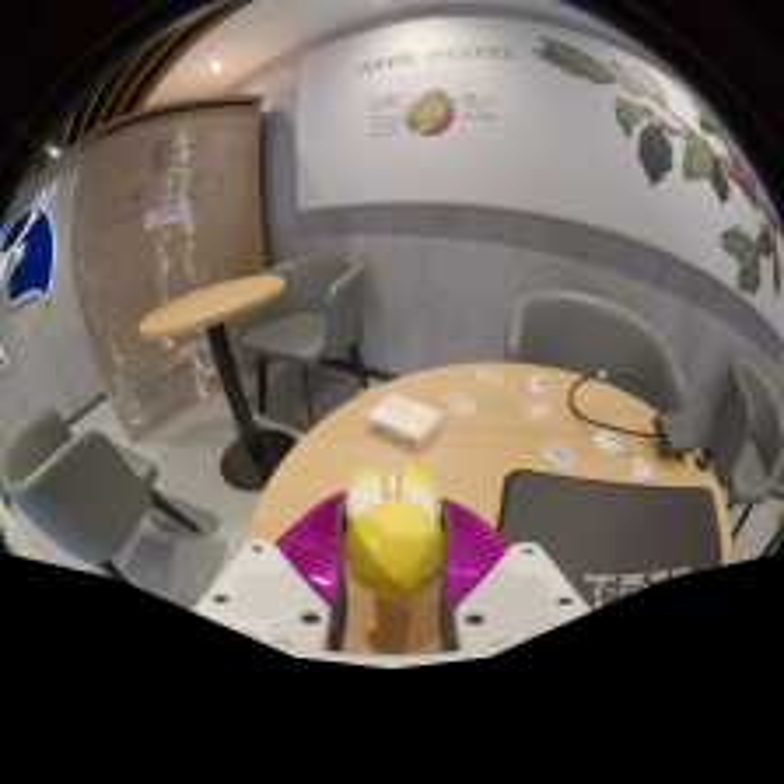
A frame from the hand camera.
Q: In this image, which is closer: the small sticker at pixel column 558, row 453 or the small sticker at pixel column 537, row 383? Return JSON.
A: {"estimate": "small sticker at pixel column 558, row 453"}
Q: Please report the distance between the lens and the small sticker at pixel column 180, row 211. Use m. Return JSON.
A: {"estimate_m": 1.122}
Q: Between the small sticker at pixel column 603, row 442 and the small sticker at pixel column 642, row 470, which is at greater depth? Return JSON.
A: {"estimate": "small sticker at pixel column 603, row 442"}
